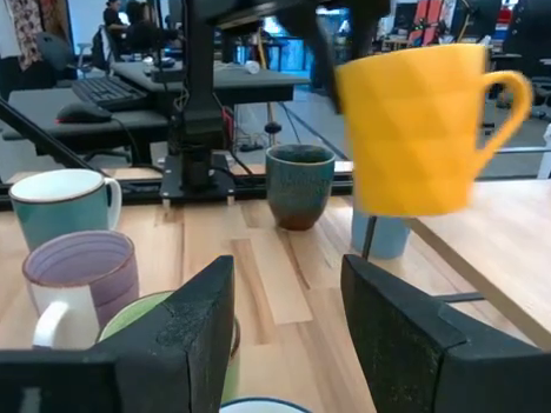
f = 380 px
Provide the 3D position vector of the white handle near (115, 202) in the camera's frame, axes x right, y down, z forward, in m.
(-0.179, -0.001, 0.487)
